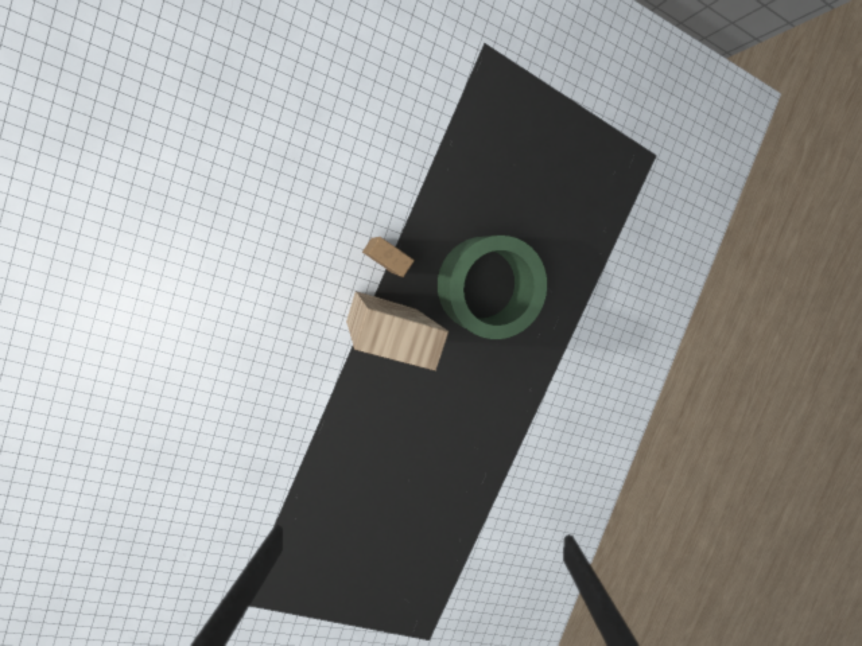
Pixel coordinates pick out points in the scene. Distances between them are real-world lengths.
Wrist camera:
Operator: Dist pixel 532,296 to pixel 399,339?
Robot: 7 inches.
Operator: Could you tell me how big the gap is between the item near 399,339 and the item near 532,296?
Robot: 1 inch.
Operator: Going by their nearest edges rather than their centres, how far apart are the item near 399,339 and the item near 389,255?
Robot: 1 inch.
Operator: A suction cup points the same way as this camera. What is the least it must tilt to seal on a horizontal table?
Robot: 17 degrees.
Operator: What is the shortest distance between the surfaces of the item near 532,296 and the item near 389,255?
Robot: 2 inches.
